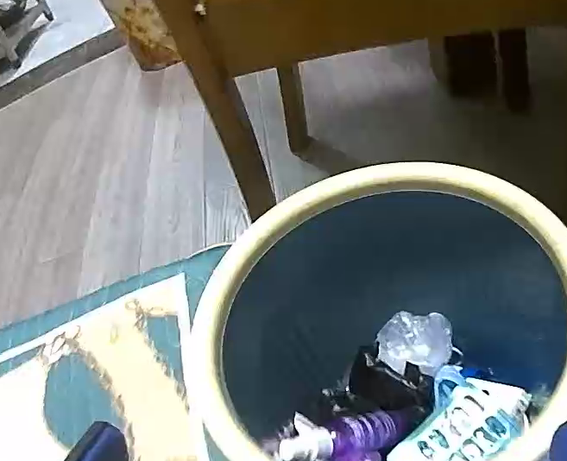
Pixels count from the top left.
<question>Please tell me the depth of point (280, 361) as seen from the camera. Measure in centimeters. Answer in JSON.</question>
<answer>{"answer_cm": 41.6}</answer>
<question>Please tell me the depth of the blue-and-white pack seen at (463, 433) as seen from the camera. Measure in centimeters. Answer in JSON.</question>
<answer>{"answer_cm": 38.9}</answer>
<question>Please tell me the depth of point (89, 5) as seen from the camera. Measure in centimeters. Answer in JSON.</question>
<answer>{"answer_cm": 221.5}</answer>
<question>Please tell me the depth of point (349, 103) as seen from the camera. Measure in centimeters. Answer in JSON.</question>
<answer>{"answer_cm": 95.7}</answer>
<question>Please tell me the depth of point (192, 46) as seen from the camera. Measure in centimeters. Answer in JSON.</question>
<answer>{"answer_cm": 42.4}</answer>
